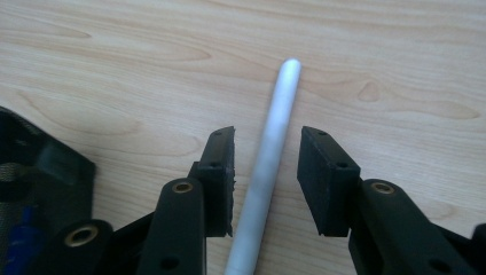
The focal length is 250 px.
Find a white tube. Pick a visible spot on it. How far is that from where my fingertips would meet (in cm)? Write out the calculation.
Where the fingertips would meet: at (262, 151), depth ≈ 11.2 cm
White tube: at (245, 249), depth ≈ 11.6 cm
Forward = object depth - fingertip depth = 11.6 - 11.2 = 0.4 cm
Right of the fingertips ≈ -0.7 cm
Down from the fingertips ≈ 4.6 cm
Total distance = √(forward² + right² + down²) = √(0.4² + (-0.7)² + 4.6²) = 4.7 cm
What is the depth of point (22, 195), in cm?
13.9
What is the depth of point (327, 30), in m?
0.171
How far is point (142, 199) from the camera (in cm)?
13.6
